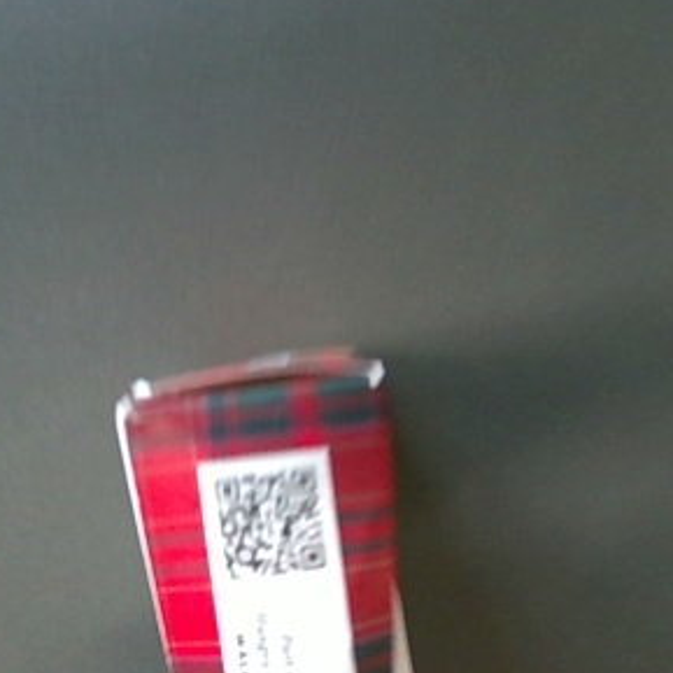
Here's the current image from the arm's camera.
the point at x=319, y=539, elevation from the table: 0.105m
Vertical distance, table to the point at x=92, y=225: 0.000m
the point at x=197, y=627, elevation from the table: 0.101m
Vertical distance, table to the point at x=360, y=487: 0.101m
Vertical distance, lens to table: 0.239m
